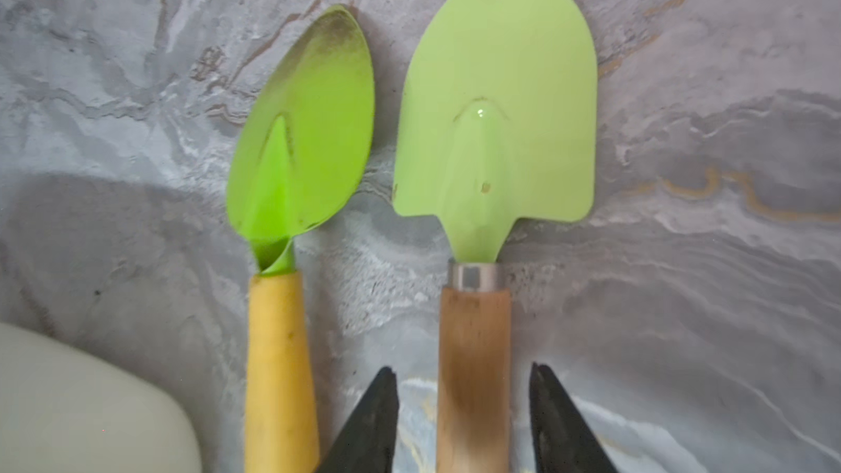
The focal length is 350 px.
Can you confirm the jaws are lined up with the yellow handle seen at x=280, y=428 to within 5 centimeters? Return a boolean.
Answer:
false
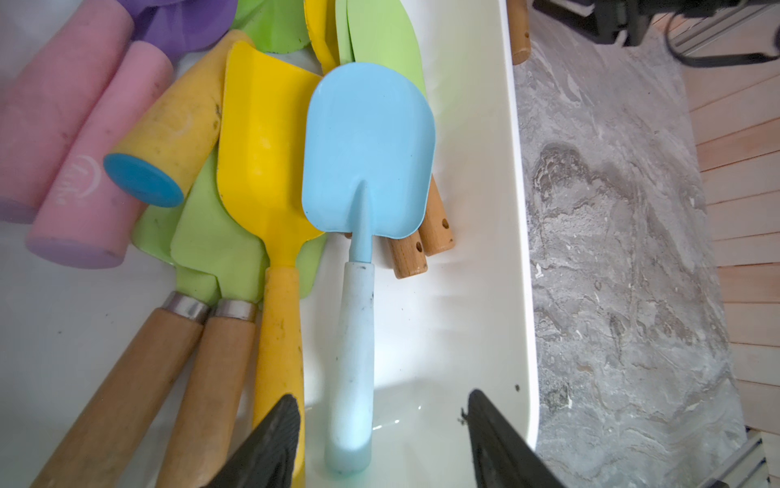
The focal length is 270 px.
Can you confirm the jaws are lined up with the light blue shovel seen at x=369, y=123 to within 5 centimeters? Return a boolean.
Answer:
false
